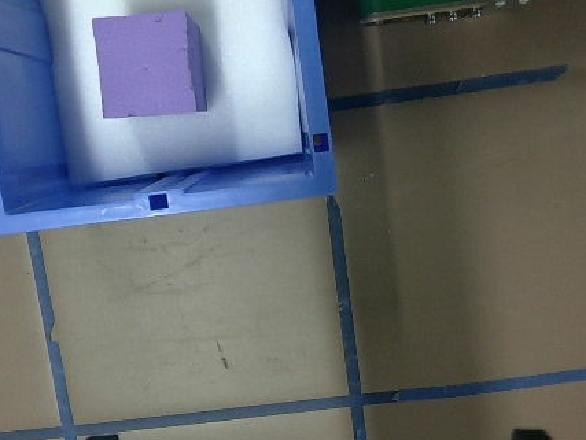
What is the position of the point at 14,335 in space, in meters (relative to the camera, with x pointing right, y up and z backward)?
(-0.230, -0.095, -0.515)

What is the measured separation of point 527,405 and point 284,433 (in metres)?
0.198

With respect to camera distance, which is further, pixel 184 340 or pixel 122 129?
pixel 184 340

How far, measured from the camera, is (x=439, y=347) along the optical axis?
1.690 feet

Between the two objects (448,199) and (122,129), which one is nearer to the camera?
(122,129)

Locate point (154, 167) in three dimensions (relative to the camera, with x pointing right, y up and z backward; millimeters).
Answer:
(-101, 38, -456)

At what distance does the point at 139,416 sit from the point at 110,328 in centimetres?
7.9

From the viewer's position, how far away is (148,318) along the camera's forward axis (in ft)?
1.681

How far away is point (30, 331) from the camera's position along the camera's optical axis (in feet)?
1.688

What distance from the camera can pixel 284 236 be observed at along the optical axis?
0.501 metres

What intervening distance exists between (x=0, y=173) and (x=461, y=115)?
1.067 ft

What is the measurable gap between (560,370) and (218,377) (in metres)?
0.275

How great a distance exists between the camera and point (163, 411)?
1.725 ft

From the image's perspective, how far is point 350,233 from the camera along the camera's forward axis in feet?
1.640

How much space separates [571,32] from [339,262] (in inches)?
9.49

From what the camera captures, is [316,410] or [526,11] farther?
[316,410]

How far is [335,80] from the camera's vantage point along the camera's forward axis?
480 mm

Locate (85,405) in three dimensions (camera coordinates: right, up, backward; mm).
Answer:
(-174, -155, -525)

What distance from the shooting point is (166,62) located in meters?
0.388

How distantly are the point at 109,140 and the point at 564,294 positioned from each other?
0.368 meters

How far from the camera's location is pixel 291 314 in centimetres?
51.1
